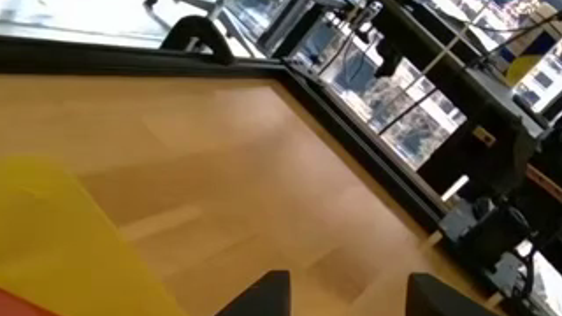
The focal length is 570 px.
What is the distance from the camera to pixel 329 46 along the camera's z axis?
9.305 ft

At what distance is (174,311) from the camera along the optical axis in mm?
250

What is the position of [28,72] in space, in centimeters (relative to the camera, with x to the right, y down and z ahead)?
(-18.9, -6.3, 43.4)

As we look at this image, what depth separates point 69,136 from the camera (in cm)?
40.9

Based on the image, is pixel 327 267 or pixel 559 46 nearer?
pixel 327 267

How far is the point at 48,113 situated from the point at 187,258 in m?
0.15

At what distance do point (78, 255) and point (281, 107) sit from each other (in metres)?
0.49

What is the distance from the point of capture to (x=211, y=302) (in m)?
0.37

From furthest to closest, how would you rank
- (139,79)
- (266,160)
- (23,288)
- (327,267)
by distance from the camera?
(266,160) > (139,79) > (327,267) > (23,288)

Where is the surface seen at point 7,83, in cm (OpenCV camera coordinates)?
(-19.3, -5.2, 40.9)

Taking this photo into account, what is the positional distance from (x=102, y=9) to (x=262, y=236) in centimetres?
260.6

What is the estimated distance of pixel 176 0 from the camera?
3.42 metres

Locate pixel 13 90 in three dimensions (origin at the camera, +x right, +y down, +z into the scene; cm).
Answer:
(-18.8, -4.7, 40.6)

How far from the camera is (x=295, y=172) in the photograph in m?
0.62

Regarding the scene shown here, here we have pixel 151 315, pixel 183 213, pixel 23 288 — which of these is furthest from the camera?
pixel 183 213

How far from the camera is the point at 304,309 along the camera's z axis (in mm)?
432

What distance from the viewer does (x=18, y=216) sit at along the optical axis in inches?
11.30

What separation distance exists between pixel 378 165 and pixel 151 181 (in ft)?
1.35

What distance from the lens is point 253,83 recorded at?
737 mm

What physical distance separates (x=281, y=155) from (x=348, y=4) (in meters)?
1.79

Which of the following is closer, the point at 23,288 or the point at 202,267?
the point at 23,288

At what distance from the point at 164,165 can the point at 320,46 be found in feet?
8.13

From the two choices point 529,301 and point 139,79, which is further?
point 529,301
